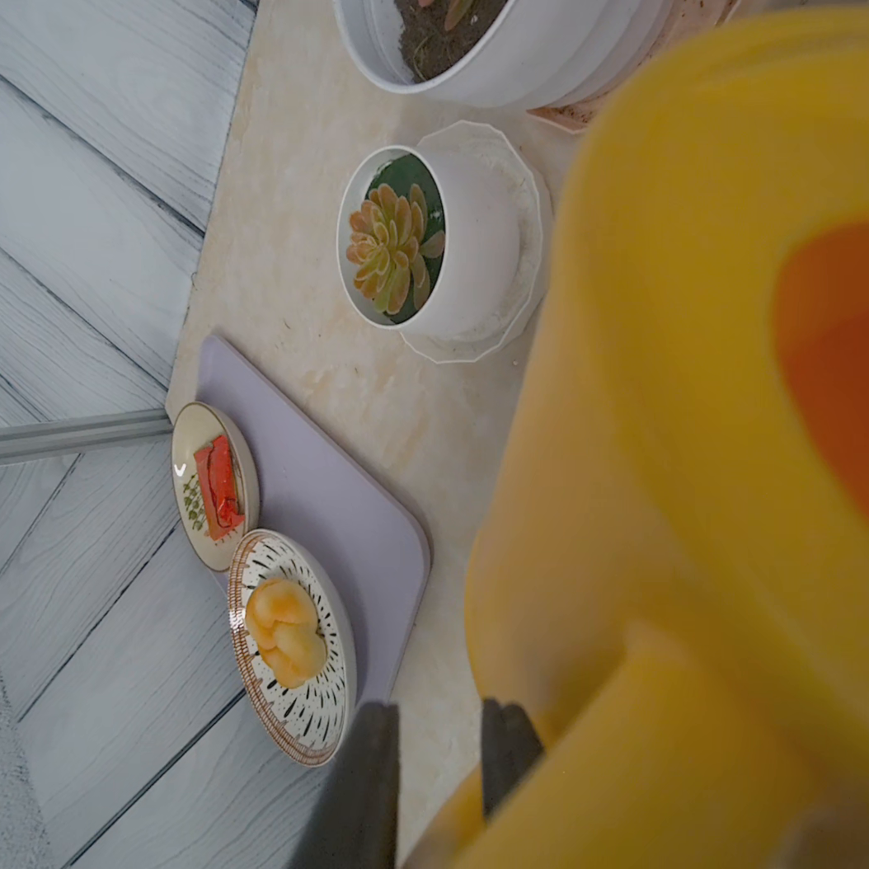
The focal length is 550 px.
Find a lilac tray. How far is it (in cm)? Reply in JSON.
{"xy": [325, 503], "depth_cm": 47.2}
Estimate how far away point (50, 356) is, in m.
0.65
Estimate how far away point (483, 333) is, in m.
0.32
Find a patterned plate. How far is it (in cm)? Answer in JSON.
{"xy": [302, 716], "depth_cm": 53.2}
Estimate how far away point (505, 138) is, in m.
0.30
